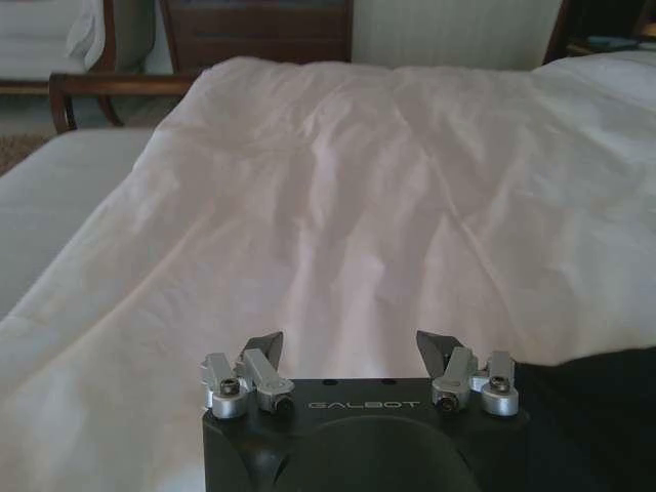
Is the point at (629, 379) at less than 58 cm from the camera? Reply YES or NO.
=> YES
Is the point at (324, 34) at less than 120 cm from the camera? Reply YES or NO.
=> NO
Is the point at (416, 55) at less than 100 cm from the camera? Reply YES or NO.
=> NO
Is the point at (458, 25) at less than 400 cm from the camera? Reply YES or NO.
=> YES
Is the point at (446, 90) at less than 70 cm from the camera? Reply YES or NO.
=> NO
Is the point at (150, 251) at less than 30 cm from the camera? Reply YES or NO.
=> NO
